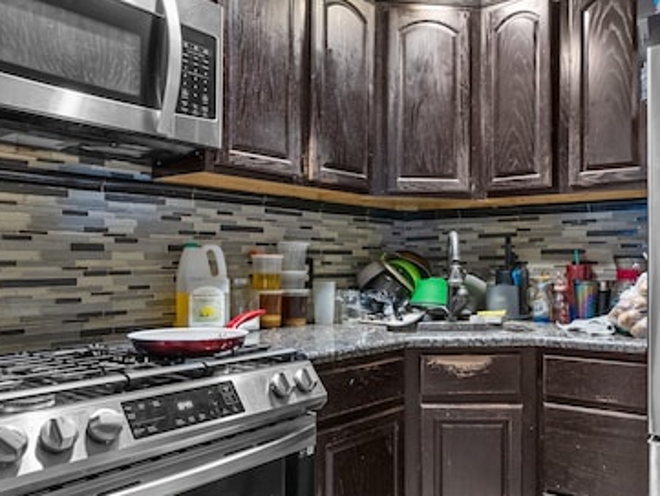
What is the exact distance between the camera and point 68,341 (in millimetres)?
1887

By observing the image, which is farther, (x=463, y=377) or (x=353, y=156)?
(x=353, y=156)

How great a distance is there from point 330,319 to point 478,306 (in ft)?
2.04

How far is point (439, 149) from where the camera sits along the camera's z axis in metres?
2.45

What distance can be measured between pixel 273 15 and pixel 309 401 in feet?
4.01

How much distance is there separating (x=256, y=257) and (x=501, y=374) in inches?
36.2

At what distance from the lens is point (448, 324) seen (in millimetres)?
2216

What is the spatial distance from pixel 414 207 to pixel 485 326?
820mm

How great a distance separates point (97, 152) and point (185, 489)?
3.36 feet

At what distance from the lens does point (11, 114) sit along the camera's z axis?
151 centimetres

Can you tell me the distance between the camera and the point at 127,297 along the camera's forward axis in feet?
6.63

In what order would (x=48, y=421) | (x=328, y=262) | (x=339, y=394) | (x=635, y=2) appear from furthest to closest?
1. (x=328, y=262)
2. (x=635, y=2)
3. (x=339, y=394)
4. (x=48, y=421)

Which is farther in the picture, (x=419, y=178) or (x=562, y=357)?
(x=419, y=178)

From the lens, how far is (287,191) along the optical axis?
2369 millimetres

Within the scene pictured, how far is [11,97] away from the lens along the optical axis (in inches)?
56.5

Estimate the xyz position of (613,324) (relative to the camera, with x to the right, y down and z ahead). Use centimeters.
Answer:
(90, 24, 198)

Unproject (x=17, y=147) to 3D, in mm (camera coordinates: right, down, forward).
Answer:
(-805, -257, 1805)

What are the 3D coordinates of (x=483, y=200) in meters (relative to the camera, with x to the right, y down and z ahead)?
(0.60, -0.18, 2.48)

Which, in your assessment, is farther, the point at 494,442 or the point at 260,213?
the point at 260,213

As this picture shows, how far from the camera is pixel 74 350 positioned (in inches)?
69.0

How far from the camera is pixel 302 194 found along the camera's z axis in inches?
97.4

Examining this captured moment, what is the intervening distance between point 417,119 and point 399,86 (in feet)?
0.46

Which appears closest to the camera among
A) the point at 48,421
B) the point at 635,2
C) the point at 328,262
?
the point at 48,421
